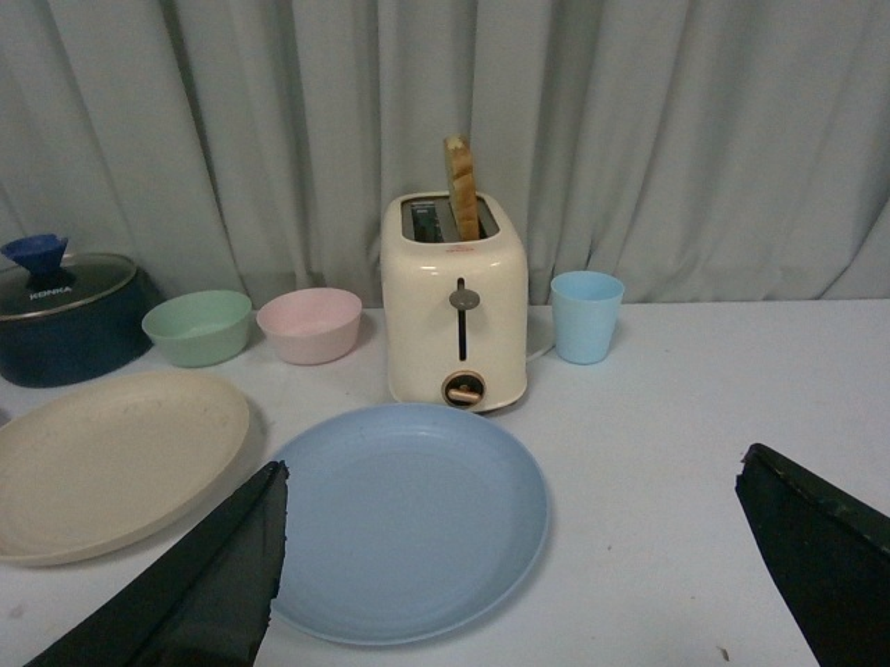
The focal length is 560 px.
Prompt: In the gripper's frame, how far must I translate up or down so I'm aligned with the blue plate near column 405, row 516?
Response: down by 0.258 meters

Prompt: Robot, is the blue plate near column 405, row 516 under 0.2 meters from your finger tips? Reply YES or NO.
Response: NO

